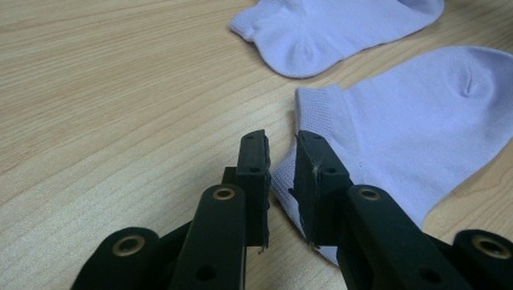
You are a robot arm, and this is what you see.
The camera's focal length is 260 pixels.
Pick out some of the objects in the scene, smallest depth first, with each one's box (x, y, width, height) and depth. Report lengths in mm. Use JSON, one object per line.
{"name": "lavender sock", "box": [272, 47, 241, 180], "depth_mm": 154}
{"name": "lavender sock", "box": [230, 0, 214, 77], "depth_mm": 177}

